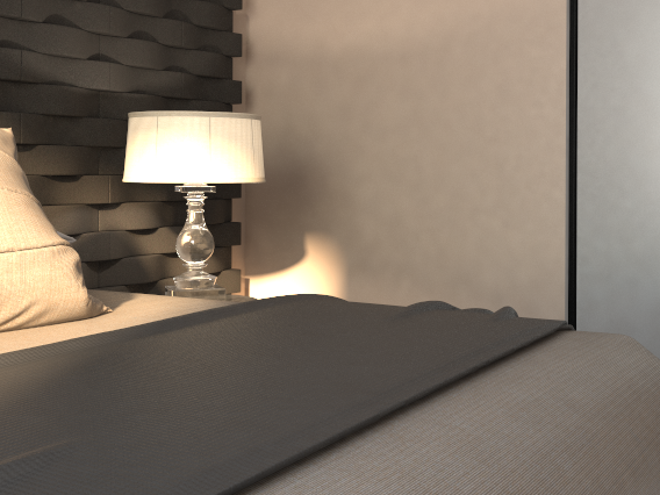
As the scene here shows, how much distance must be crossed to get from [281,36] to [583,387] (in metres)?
3.05

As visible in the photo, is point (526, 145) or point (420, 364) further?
point (526, 145)

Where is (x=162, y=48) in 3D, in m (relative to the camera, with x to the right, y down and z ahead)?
(-0.63, -0.76, 3.95)

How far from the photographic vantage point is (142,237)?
3.94 metres

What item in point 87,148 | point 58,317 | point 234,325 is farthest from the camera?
point 87,148

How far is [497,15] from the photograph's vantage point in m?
3.93

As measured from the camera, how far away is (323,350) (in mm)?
1681

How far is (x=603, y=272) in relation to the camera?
3.84m

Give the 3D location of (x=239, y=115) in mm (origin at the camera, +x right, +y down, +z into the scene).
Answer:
(-289, -429, 3360)

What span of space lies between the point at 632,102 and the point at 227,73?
1690mm

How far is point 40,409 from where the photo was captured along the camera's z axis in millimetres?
1306

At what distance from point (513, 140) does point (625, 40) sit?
1.90 feet

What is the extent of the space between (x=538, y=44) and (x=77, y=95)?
1697 mm

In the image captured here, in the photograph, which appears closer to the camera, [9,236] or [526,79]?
[9,236]

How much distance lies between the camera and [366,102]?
14.0ft

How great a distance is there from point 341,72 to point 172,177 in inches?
49.5

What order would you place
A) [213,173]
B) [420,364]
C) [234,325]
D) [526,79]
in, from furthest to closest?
[526,79] > [213,173] > [234,325] > [420,364]

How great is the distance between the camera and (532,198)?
391 centimetres

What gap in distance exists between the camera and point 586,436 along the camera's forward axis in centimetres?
151

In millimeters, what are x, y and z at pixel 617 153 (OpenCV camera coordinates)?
(1091, -352, 3779)

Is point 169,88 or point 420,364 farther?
point 169,88

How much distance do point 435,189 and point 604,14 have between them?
3.19 ft

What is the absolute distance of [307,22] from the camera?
4.38m
